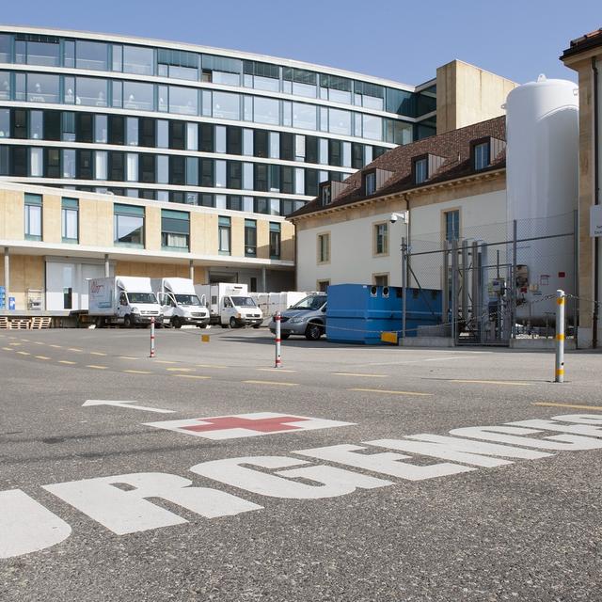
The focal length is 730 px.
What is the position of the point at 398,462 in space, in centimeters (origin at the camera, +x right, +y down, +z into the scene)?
(66, 109, 497)

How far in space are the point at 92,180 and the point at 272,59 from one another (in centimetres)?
1974

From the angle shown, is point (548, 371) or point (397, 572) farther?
point (548, 371)

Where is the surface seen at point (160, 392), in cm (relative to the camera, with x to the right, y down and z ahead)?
(-194, 127, 1014)

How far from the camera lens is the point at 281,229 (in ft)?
207

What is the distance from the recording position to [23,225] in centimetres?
4978

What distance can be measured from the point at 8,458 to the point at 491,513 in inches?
138

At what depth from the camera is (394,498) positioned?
4023 millimetres

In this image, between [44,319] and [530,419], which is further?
[44,319]

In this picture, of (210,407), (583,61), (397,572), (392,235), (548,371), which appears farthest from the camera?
(392,235)

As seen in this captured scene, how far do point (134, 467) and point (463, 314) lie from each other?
21.3 meters

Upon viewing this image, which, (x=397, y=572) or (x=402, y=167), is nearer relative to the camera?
(x=397, y=572)

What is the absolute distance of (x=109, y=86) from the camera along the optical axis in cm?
6209

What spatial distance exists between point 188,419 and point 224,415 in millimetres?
424

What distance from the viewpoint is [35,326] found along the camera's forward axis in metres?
51.2

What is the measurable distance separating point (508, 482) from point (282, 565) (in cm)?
191

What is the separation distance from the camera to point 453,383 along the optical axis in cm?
1102

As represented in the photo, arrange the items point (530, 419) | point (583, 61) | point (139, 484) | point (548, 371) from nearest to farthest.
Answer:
point (139, 484) → point (530, 419) → point (548, 371) → point (583, 61)

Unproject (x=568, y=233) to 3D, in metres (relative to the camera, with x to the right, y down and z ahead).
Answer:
(8.10, -2.03, 22.19)

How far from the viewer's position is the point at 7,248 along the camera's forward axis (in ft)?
163

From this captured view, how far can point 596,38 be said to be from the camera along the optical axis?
21.9 m

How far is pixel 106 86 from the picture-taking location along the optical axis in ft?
204

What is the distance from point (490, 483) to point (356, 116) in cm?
6811
